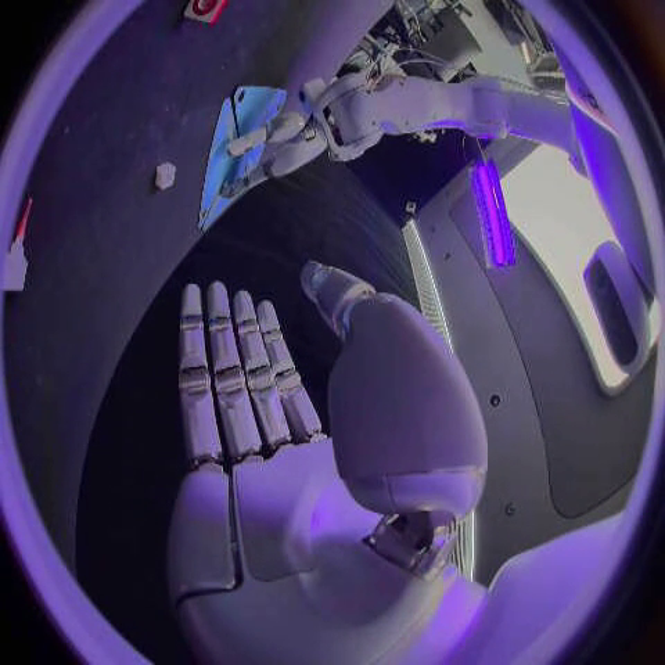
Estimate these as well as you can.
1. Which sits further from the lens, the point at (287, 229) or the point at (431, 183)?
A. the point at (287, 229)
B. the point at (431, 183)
B
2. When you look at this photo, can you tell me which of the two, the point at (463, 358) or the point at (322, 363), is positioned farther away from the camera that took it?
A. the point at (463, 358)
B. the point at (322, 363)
A
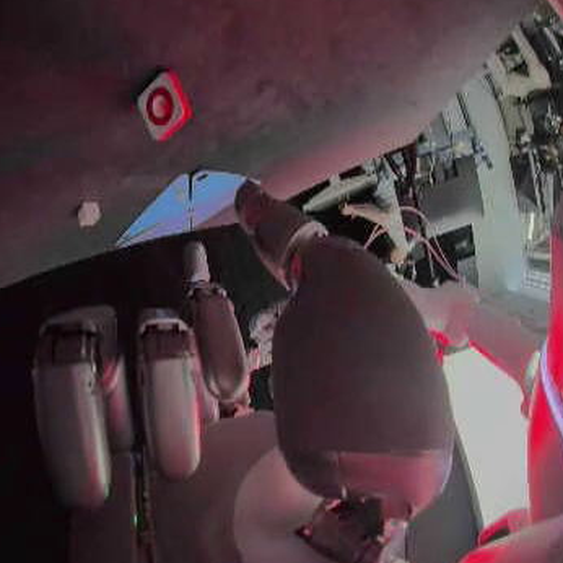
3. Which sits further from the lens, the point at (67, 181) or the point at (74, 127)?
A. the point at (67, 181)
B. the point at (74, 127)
A
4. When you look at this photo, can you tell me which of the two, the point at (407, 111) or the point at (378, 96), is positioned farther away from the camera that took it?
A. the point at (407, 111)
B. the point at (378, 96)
A
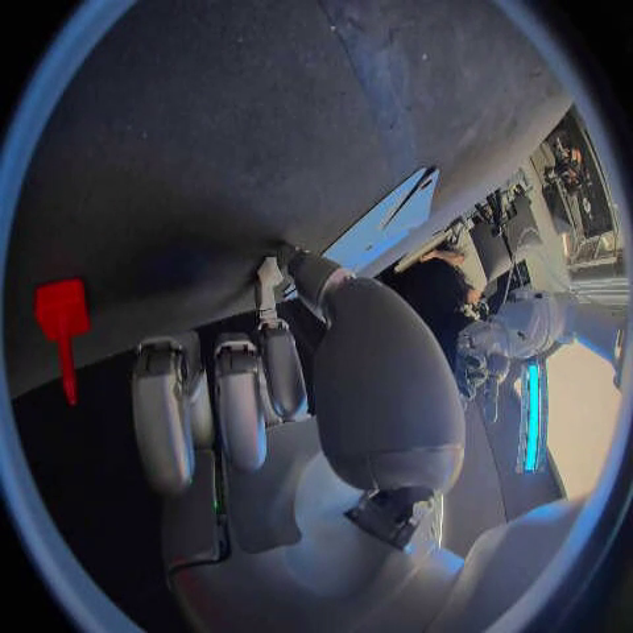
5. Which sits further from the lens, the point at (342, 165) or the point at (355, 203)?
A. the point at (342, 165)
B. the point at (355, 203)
B
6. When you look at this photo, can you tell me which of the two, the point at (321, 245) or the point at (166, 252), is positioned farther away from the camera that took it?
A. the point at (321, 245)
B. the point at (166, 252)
A
